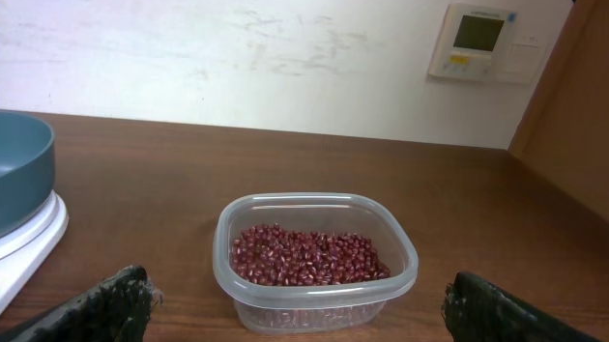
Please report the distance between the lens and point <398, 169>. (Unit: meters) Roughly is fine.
The camera is 0.55 m from point <398, 169>.
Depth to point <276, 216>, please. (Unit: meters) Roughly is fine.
It's about 0.30 m away.
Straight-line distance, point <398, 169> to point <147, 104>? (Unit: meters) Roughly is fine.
That's roughly 0.47 m.
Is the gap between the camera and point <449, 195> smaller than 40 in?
yep
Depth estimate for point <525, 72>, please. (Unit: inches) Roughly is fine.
Depth: 25 in.
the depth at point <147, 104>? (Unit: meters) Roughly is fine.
About 0.57 m from the camera.
